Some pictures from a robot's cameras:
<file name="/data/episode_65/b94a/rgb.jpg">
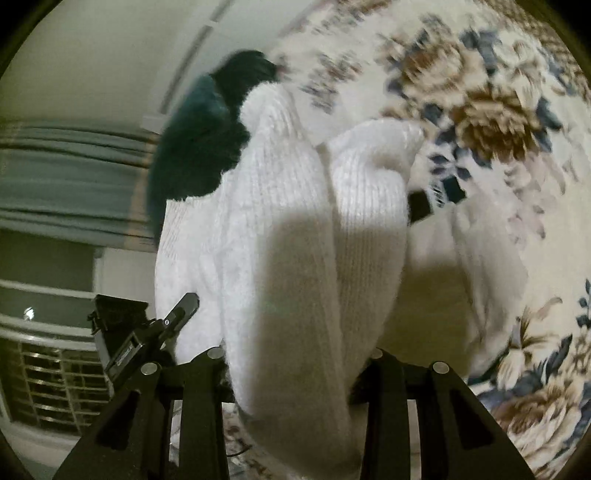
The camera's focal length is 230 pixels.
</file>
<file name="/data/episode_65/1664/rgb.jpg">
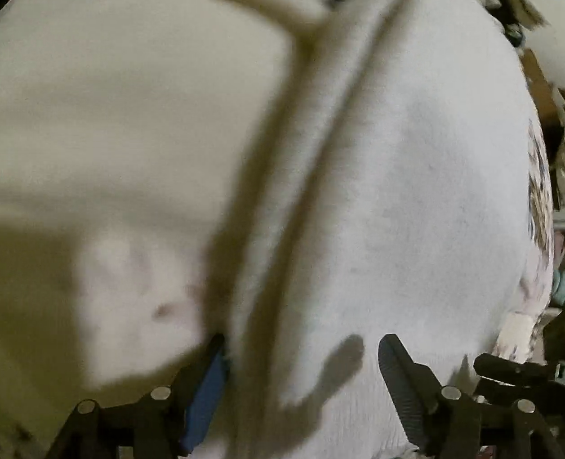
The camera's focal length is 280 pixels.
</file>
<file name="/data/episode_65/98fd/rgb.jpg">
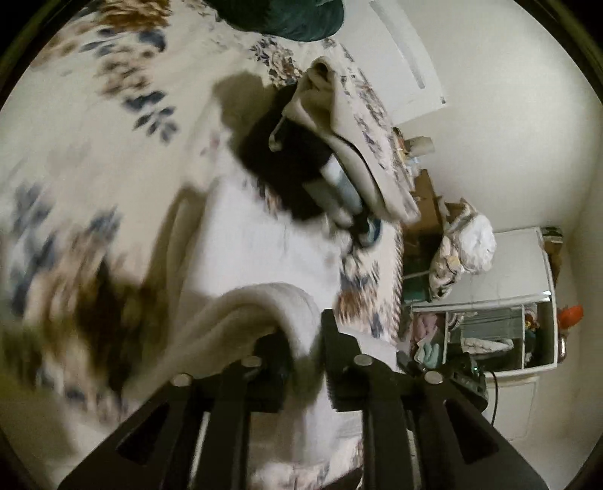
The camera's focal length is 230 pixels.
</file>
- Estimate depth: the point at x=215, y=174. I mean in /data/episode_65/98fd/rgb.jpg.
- 245 millimeters
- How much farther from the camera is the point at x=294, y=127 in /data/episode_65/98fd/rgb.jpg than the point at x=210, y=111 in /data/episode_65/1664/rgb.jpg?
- 161 millimeters
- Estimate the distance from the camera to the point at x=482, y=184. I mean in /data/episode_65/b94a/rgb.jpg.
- 191 millimeters
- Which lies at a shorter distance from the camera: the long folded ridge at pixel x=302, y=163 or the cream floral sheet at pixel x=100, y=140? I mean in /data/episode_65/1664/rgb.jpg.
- the cream floral sheet
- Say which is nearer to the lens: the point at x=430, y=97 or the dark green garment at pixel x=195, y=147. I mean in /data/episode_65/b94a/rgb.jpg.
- the point at x=430, y=97
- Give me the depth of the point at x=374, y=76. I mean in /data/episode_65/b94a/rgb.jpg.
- 310 millimeters
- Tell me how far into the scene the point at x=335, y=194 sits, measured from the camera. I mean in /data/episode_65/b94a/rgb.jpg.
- 81 millimeters
